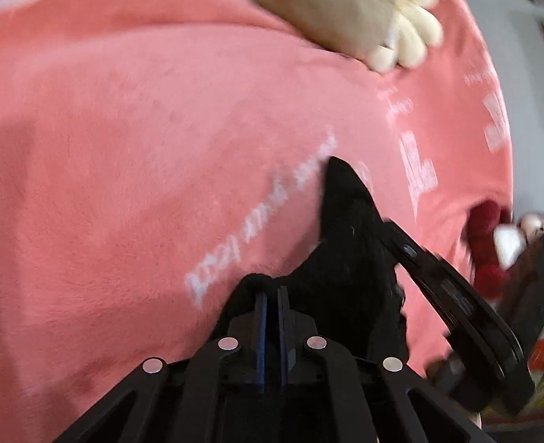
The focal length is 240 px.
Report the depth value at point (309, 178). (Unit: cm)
19.3

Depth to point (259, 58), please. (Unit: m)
0.191

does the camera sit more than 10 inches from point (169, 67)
no

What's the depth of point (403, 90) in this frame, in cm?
60.7

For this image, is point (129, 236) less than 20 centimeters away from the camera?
yes

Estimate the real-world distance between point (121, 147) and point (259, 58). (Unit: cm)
16.0

